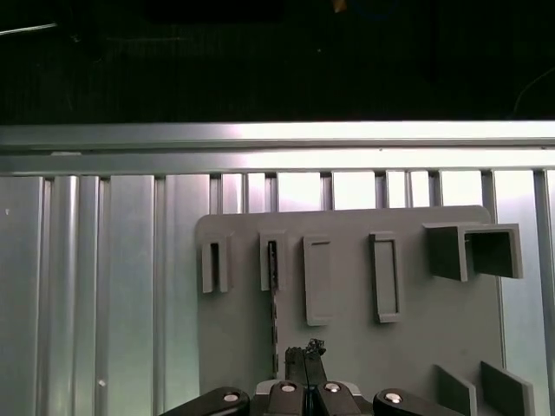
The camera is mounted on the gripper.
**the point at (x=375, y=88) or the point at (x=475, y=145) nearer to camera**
the point at (x=475, y=145)

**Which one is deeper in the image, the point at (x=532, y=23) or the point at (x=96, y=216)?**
the point at (x=532, y=23)

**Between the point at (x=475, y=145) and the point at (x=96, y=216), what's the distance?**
28.2 cm

